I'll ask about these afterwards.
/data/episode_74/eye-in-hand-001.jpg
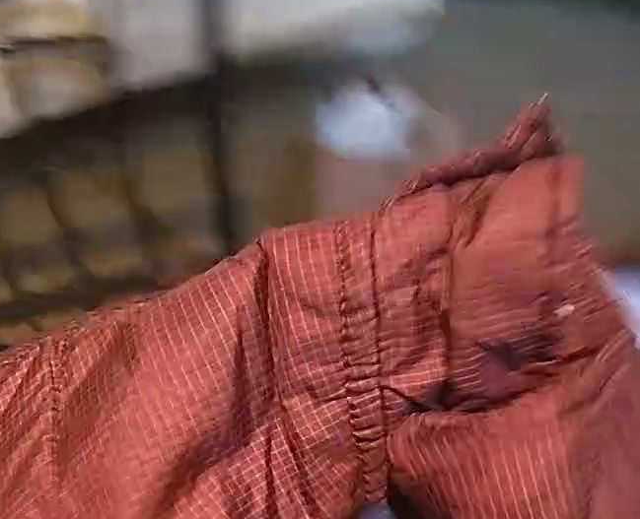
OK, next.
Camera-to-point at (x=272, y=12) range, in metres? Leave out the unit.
1.25

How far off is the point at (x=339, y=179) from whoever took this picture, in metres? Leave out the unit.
1.00

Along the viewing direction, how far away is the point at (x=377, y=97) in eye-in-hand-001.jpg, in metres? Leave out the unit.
1.12

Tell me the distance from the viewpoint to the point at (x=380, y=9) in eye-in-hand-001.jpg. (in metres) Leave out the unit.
1.27

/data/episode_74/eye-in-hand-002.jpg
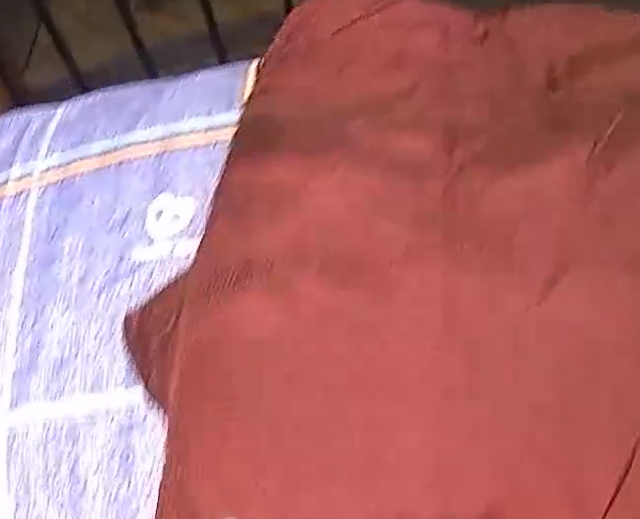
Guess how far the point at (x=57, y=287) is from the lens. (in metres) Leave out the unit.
0.31

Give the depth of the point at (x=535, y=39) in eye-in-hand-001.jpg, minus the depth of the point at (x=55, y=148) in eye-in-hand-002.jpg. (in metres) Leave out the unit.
1.58

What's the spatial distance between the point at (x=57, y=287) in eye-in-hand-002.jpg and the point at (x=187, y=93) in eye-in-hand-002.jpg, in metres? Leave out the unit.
0.14

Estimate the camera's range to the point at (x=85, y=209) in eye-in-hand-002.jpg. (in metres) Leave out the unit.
0.33

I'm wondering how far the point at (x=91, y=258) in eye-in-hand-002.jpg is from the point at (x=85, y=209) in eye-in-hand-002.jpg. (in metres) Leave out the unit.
0.03

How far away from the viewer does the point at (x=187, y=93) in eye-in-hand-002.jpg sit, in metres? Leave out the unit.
0.36

